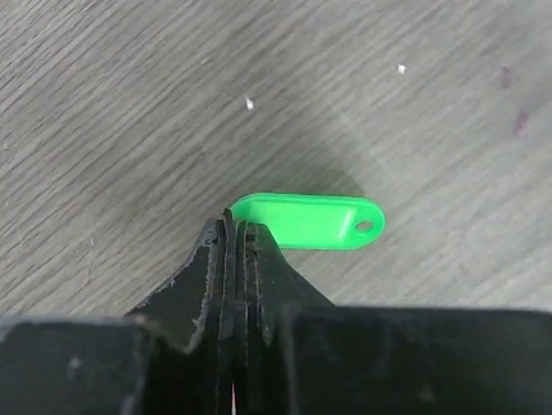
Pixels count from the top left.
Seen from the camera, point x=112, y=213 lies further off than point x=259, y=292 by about 7.2 cm.
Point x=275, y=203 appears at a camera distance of 14.7 cm.
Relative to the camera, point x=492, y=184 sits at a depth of 16.8 cm.
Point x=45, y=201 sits 16.3 cm from the camera.
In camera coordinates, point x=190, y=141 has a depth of 16.1 cm.
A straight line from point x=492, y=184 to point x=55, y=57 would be 14.7 cm long.
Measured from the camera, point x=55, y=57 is 15.3 cm away.
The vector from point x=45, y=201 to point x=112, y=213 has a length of 2.3 cm.
